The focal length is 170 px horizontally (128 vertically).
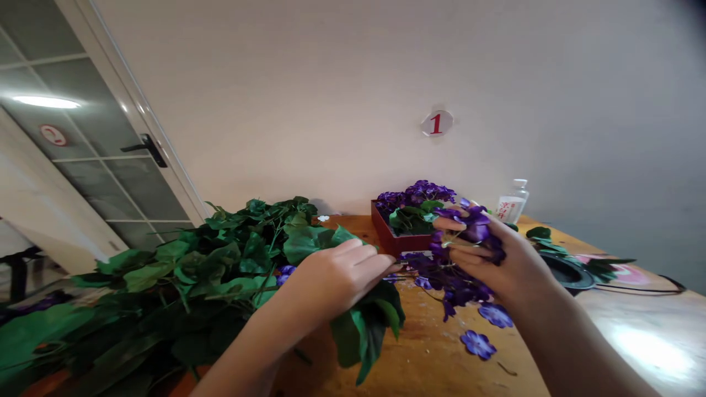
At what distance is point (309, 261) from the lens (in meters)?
0.168

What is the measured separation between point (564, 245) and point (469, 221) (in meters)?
0.624

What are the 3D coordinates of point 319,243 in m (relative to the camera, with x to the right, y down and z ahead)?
(-0.039, 0.071, 0.209)

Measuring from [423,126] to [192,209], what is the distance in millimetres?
1139

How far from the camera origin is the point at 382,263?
0.163 metres

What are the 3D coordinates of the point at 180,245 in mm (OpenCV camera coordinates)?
(-383, 136, 385)

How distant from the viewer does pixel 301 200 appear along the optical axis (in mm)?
683

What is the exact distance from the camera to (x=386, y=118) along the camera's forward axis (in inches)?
23.18

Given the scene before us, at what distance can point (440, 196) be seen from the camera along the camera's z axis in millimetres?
598

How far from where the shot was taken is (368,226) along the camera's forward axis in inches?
26.22

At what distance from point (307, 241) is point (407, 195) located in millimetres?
481

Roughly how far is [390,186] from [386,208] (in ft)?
0.467

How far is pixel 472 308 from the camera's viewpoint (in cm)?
32.0

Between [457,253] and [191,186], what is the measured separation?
1.057 m

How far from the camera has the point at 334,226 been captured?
0.666 m

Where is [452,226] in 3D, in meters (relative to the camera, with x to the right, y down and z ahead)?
(0.102, 0.036, 0.176)

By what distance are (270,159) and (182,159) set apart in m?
0.397

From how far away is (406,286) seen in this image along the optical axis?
37.6 cm
